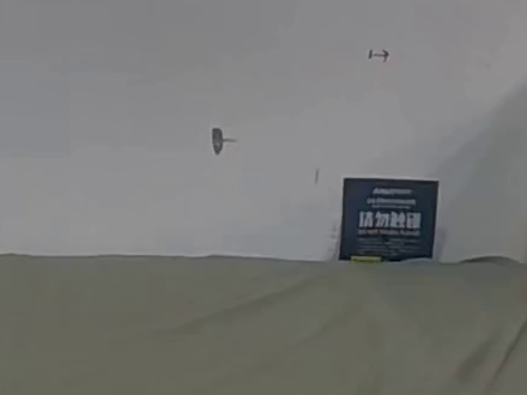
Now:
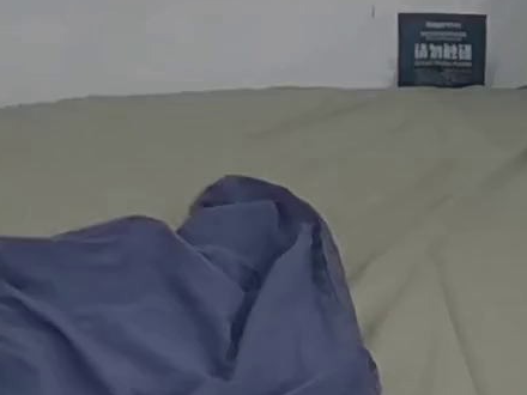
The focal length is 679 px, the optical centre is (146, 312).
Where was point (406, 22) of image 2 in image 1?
[352, 187]
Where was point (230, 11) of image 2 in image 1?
[165, 171]
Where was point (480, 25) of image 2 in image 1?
[432, 192]
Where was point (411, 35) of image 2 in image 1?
[357, 202]
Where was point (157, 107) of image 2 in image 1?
[76, 277]
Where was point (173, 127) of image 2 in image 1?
[85, 310]
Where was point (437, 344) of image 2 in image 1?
out of view
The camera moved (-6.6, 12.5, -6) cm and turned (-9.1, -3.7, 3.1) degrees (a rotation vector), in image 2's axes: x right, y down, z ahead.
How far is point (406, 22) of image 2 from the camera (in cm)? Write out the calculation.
In image 1: (352, 187)
Lens distortion: too large to triangulate
Estimated depth ≈ 114.0 cm
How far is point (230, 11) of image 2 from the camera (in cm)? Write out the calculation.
In image 1: (165, 171)
Lens distortion: too large to triangulate
Estimated depth ≈ 116.1 cm
